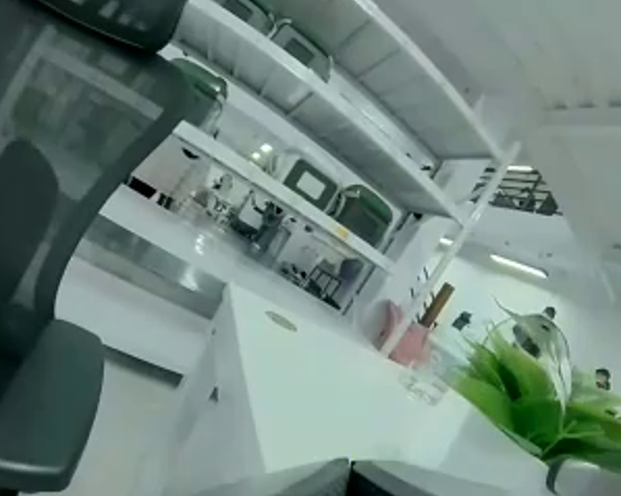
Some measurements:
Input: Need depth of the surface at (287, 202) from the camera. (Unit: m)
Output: The surface at (287, 202) sits about 1.236 meters away.
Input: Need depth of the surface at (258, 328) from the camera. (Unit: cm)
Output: It's about 40.4 centimeters away.
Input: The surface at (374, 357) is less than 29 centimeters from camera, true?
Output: No
